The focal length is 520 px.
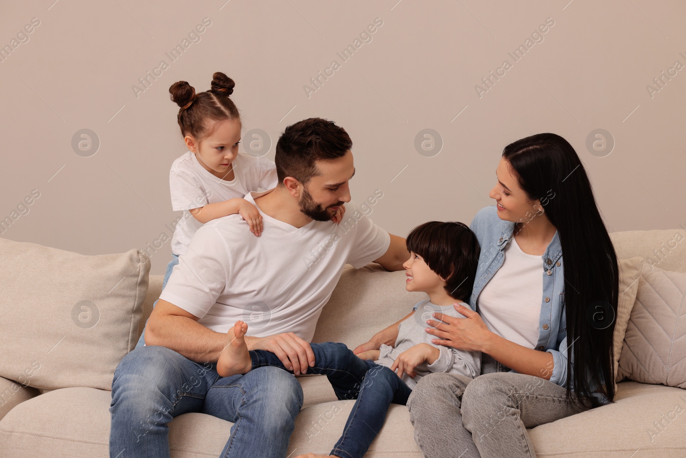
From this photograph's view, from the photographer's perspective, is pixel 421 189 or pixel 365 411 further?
pixel 421 189

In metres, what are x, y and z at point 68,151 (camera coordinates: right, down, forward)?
(-1.57, -0.44, 2.98)

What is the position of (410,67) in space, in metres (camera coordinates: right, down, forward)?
(0.37, -0.87, 2.83)

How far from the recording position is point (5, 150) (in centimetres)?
297

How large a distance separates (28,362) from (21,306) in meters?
0.20

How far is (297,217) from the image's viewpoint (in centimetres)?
177

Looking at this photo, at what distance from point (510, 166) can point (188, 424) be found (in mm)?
1188

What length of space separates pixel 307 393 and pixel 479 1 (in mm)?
2200

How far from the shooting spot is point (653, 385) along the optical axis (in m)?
1.77

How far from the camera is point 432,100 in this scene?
2852 mm

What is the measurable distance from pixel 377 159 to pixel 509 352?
161 centimetres

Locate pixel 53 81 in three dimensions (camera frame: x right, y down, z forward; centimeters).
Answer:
(-160, -82, 289)

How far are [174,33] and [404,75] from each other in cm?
127

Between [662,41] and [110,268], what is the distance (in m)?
2.90

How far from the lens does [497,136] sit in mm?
2873

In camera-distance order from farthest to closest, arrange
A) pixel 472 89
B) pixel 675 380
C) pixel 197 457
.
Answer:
pixel 472 89 > pixel 675 380 > pixel 197 457

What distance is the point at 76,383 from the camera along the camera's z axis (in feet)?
5.79

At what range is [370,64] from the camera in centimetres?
283

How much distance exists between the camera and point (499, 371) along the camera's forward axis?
68.2 inches

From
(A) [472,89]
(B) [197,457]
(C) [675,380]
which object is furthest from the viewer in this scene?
(A) [472,89]

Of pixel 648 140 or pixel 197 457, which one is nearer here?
pixel 197 457

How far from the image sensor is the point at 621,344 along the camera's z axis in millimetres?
1724

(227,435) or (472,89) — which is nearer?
(227,435)
